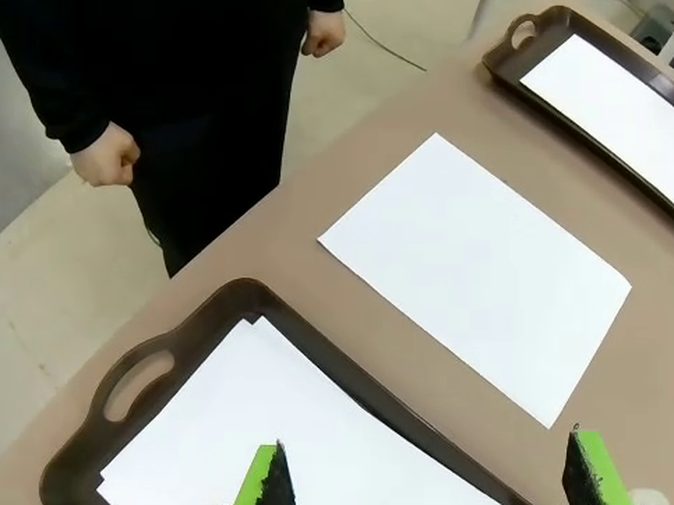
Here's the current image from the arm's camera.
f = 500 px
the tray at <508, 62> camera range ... 26.3 inches
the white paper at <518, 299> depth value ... 20.2 inches
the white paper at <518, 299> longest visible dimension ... 11.5 inches
